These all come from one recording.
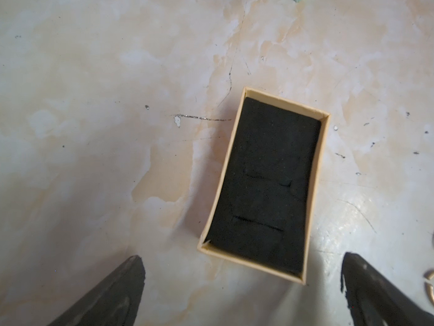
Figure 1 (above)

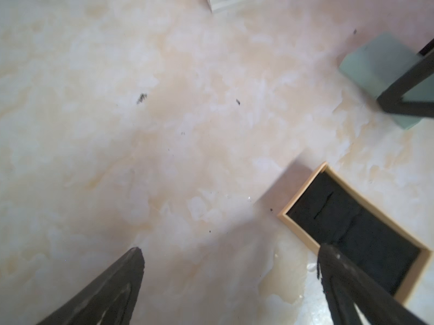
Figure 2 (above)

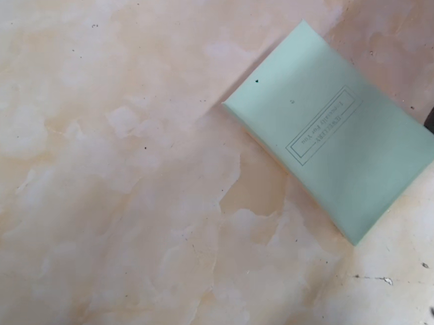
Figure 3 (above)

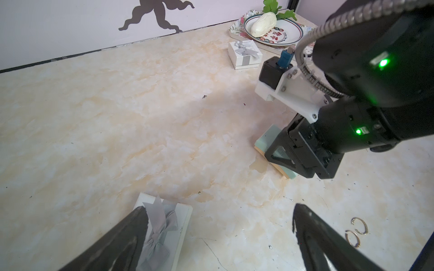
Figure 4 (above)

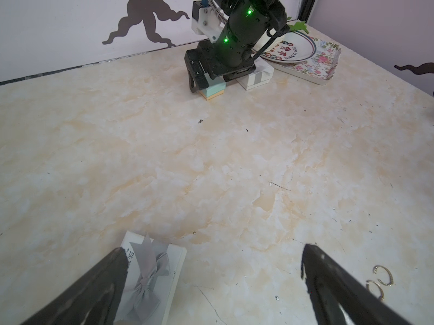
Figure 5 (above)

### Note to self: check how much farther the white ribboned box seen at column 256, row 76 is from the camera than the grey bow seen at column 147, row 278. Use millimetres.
223 mm.

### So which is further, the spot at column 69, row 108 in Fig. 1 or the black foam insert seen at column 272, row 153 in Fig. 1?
The spot at column 69, row 108 in Fig. 1.

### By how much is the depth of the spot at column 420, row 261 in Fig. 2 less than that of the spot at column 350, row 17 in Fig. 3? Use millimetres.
84 mm.

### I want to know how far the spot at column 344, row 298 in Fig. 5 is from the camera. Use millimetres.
70 mm.

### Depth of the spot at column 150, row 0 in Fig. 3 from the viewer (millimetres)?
217 mm.

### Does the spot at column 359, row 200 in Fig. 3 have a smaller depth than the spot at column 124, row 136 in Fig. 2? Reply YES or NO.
YES.

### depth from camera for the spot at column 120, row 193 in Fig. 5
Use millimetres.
283 mm.

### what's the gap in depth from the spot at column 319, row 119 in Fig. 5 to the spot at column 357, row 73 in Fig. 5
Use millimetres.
110 mm.

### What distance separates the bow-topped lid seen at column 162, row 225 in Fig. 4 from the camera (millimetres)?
188 mm.

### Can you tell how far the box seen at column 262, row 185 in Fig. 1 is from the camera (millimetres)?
96 mm.

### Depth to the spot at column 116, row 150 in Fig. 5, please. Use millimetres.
324 mm.

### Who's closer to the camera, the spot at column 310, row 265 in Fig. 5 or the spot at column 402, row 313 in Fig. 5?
The spot at column 310, row 265 in Fig. 5.

